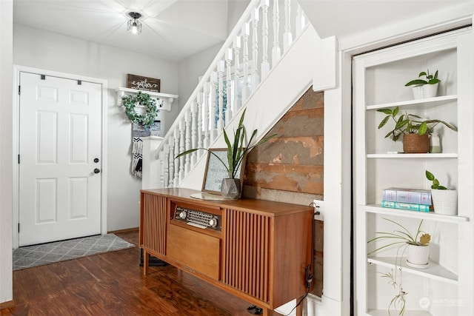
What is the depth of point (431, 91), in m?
1.61
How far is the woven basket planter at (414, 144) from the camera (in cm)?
163.6
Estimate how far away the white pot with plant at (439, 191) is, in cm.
152.4
